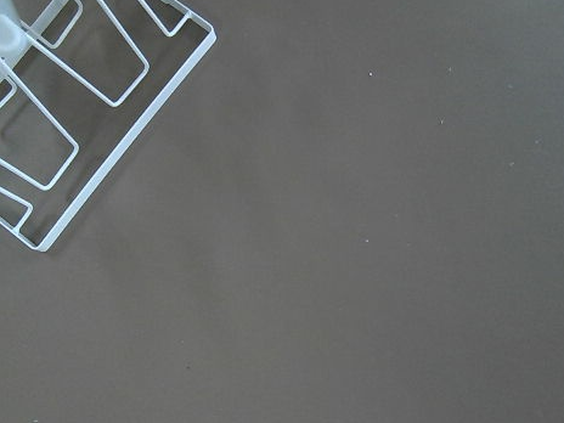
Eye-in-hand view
1. Depth of the point at x=402, y=86 from the viewer? In centimetres, please. Reply in plain English.
Roughly 45.3 centimetres.
2. From this vantage point, how far off is the point at x=528, y=327? In centimetres, please. Reply in plain English.
I'd estimate 40.9 centimetres.
3. Tell me the distance between the camera and the point at x=361, y=225. In centimetres, please. Reply in plain English.
Somewhere near 43.2 centimetres.
4. How far does the point at x=164, y=139 lie from the point of view of this shot? In centimetres, please. Reply in plain English.
45.7 centimetres from the camera.
5. What is the distance between the camera and the point at x=546, y=57? In centimetres, please. Reply in plain English.
The point at x=546, y=57 sits about 45.0 centimetres away.
